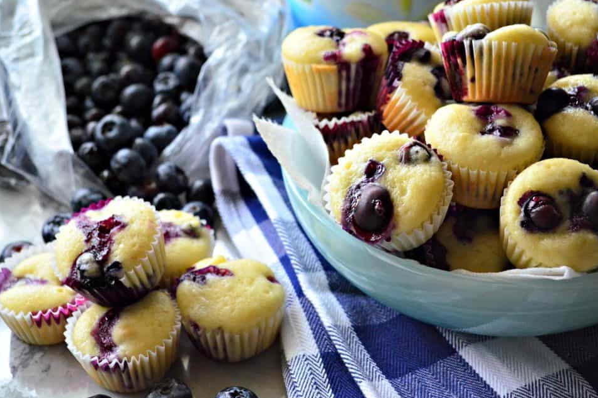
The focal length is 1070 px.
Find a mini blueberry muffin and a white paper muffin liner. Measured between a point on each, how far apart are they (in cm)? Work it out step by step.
Mini blueberry muffin: at (388, 192), depth ≈ 39.6 cm
White paper muffin liner: at (415, 233), depth ≈ 39.4 cm
Difference in the image plane ≈ 1.8 cm
Depth difference = 39.6 − 39.4 = 0.2 cm
Straight-line distance = √(difference in the image plane² + depth difference²) = √(1.8² + 0.2²) = 1.8 cm
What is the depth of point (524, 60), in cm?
41.3
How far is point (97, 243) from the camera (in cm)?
41.3
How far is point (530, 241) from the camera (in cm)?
38.1
